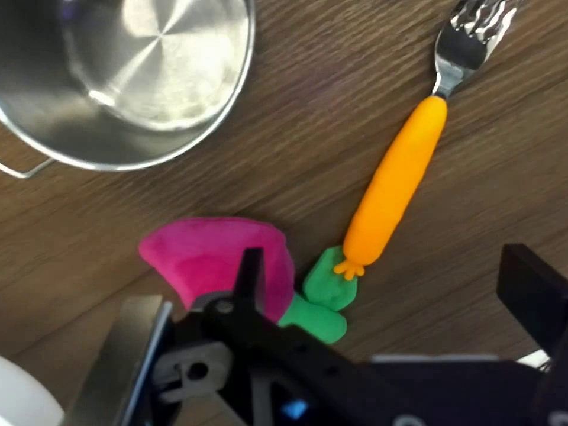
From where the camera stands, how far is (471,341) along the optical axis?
0.262 m

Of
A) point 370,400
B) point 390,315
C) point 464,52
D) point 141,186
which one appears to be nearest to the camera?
point 370,400

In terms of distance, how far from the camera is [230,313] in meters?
0.112

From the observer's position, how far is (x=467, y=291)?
0.251m

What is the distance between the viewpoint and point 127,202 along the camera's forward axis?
0.238m

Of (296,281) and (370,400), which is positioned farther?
(296,281)

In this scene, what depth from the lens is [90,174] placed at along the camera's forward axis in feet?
0.768

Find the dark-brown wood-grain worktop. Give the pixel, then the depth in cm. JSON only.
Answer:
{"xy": [546, 165], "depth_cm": 22.3}

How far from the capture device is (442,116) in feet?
0.680

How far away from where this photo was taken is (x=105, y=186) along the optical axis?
236 millimetres

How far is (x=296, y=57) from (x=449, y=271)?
0.146 meters

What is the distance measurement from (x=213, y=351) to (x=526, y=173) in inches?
7.61

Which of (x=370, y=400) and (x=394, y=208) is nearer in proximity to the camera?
(x=370, y=400)

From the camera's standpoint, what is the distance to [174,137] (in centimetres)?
19.7

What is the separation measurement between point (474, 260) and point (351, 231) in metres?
0.076

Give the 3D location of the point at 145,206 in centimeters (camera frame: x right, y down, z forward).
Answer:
(-7.4, -0.4, 23.9)

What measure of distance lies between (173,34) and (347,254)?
13.8cm

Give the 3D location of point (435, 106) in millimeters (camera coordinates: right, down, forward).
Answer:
(73, -51, 206)

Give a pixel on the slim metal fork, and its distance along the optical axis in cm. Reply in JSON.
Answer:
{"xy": [411, 148], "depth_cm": 21.3}
